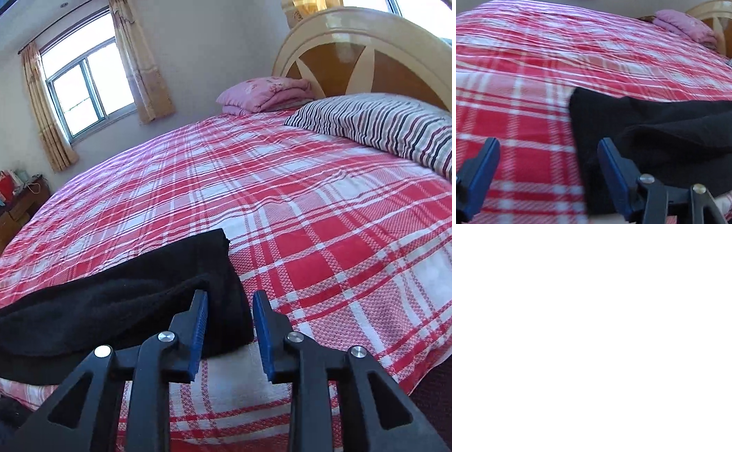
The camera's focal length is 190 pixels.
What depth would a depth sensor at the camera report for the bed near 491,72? 21.3 cm.
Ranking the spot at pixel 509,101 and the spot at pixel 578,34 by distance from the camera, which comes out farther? The spot at pixel 578,34 sits farther back.
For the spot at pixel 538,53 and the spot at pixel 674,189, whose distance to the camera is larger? The spot at pixel 538,53, it's more distant.
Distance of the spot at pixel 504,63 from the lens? Roughly 24.7 cm from the viewpoint.
